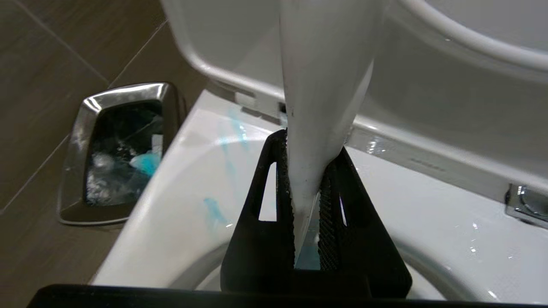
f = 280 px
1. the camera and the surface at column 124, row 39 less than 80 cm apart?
yes
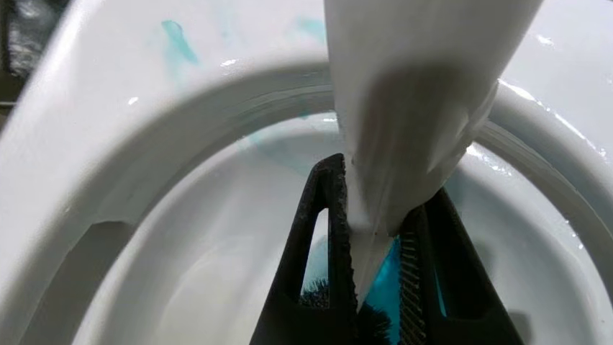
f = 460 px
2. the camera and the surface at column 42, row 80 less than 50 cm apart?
yes
